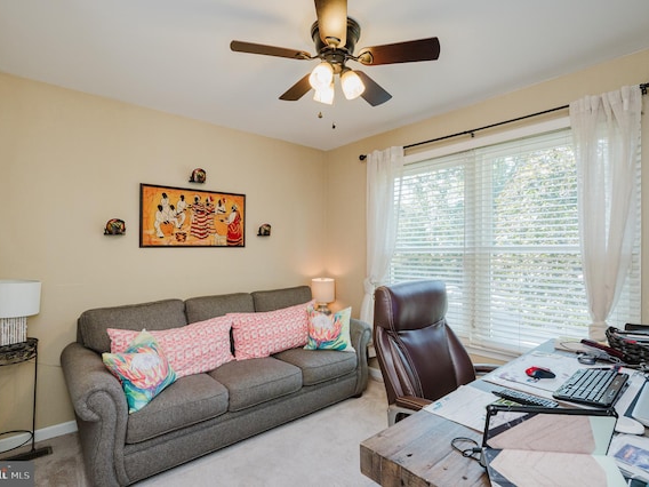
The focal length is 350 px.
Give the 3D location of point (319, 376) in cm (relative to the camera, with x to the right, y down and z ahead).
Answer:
(-4, 106, 276)

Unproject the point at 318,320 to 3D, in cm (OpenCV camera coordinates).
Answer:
(-6, 70, 313)

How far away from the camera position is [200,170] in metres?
3.21

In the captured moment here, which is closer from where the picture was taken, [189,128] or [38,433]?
[38,433]

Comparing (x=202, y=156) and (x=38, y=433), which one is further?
(x=202, y=156)

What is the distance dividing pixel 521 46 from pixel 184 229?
2.89 meters

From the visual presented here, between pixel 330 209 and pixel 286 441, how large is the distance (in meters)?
2.57

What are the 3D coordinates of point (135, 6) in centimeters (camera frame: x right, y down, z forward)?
(-96, -121, 175)

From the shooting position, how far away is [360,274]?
12.7ft

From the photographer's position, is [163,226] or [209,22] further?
[163,226]

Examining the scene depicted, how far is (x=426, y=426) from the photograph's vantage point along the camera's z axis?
101 cm

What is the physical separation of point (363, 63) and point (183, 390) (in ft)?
7.23

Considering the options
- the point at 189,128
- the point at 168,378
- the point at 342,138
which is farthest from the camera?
the point at 342,138

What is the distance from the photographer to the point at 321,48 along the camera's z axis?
1.78 meters

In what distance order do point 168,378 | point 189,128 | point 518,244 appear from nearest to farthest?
1. point 168,378
2. point 518,244
3. point 189,128

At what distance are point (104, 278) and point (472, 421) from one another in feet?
9.22

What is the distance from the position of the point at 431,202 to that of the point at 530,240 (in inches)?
36.5

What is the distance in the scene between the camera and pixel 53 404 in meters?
2.53

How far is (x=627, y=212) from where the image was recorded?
2129 mm

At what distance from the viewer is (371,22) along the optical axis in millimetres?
1886

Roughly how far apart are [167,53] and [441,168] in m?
2.35

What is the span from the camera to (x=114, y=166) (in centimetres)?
282

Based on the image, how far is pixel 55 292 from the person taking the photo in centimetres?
255
